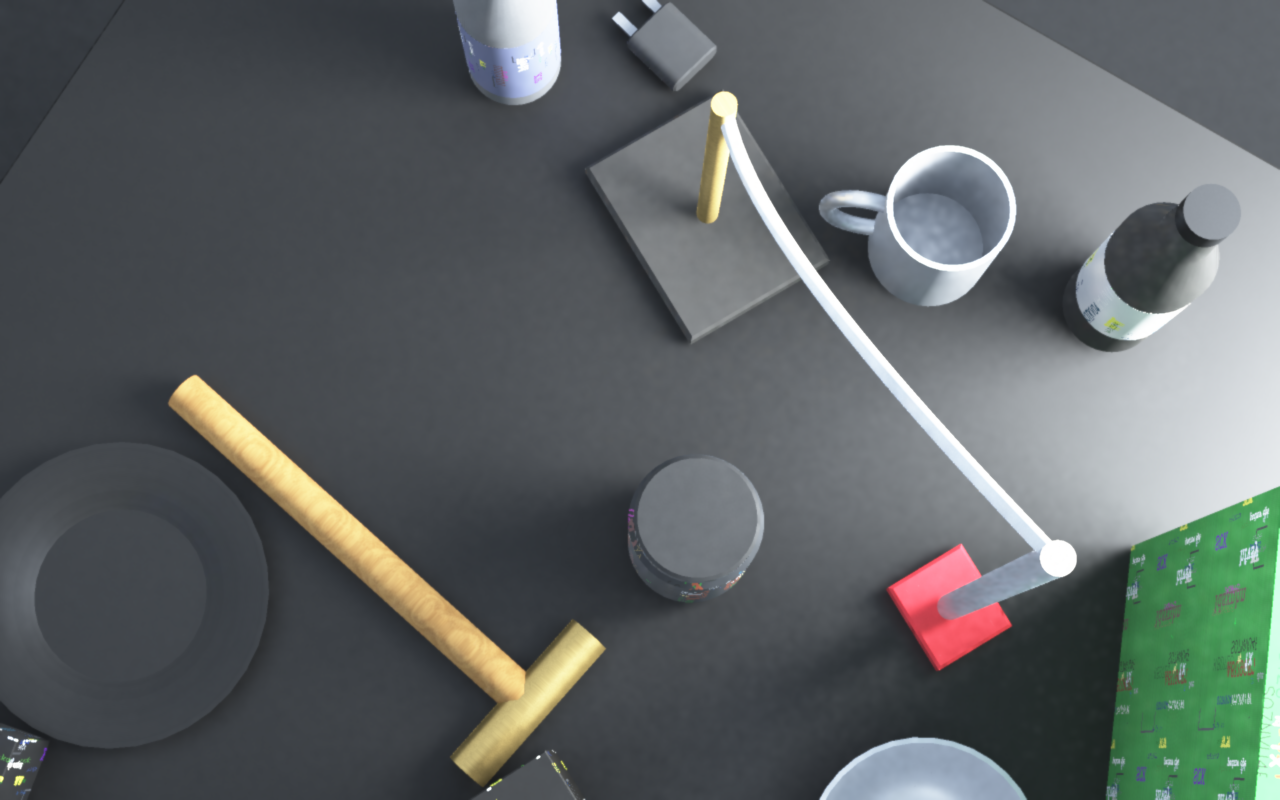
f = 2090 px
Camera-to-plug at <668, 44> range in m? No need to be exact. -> 1.3 metres
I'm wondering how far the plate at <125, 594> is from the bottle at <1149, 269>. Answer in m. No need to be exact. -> 0.6 metres
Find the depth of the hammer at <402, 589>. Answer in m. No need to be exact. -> 1.3 metres
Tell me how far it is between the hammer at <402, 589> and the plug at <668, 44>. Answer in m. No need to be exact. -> 0.4 metres
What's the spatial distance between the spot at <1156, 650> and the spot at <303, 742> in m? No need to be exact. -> 0.5 metres
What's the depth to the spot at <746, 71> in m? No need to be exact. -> 1.3 metres
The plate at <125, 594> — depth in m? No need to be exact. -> 1.3 metres
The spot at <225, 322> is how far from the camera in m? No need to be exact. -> 1.3 metres
